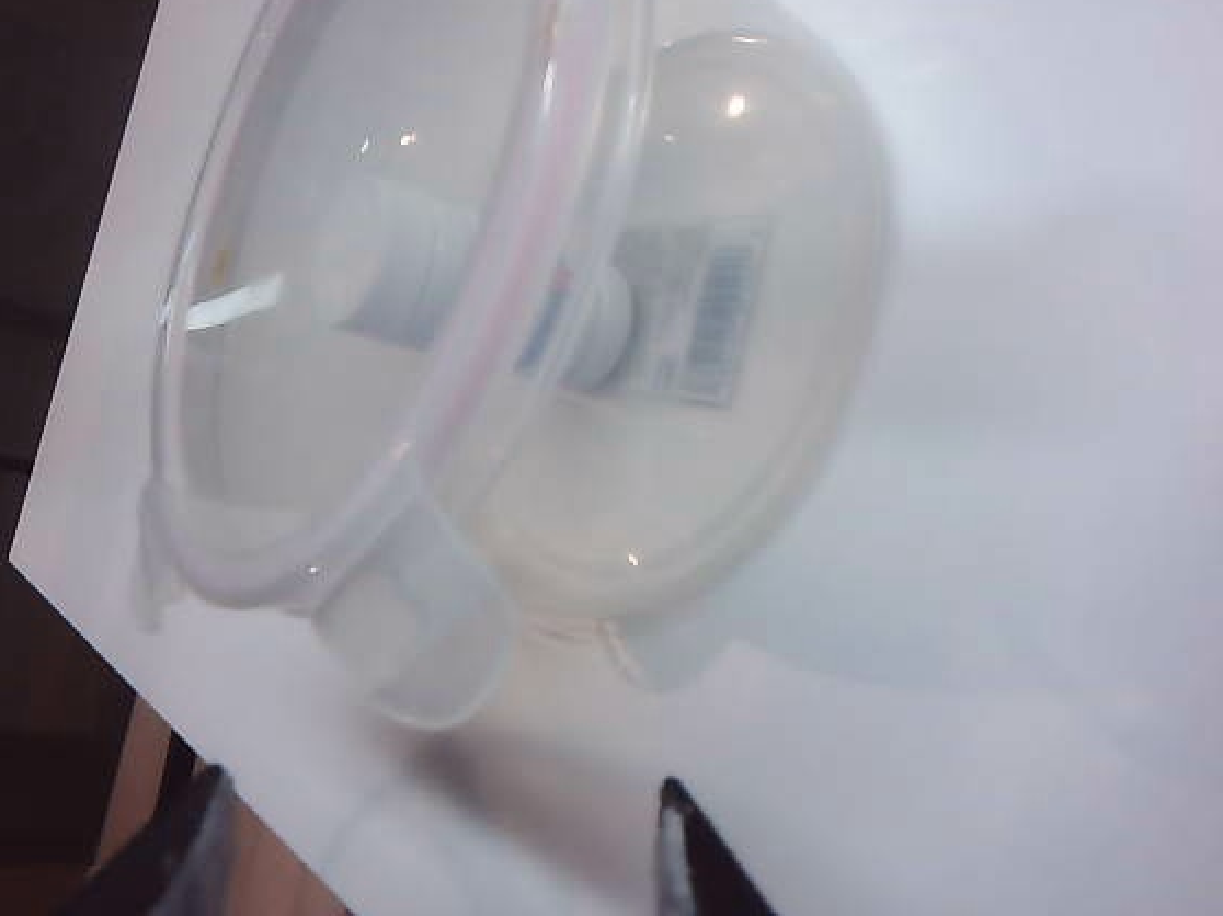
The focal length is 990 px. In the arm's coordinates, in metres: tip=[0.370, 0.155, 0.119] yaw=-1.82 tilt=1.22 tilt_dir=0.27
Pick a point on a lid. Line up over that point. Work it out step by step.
Lid: at (369, 237)
Spot straight below the gripper: (974, 798)
Gap right in the picture ≈ -0.075 m
Gap up in the picture ≈ 0.104 m
Picture right, in the arm's axes = (cos(yaw), sin(yaw)) = (cos(-1.82), sin(-1.82)) = (-0.247, -0.969)
Picture up, in the arm's axes = (-sin(yaw), cos(yaw)) = (0.969, -0.247)
Move = gap right × picture right + gap up × picture up = -0.075 × (-0.247, -0.969) + 0.104 × (0.969, -0.247) = (0.119, 0.047) m
Goal = tip + move = (0.370, 0.155) + (0.119, 0.047) = (0.489, 0.202) m
Distance to move = √(0.119² + 0.047²) = 0.128 m
Already lined up (within 0.02 m)? 0.128 ≥ 0.02, so no
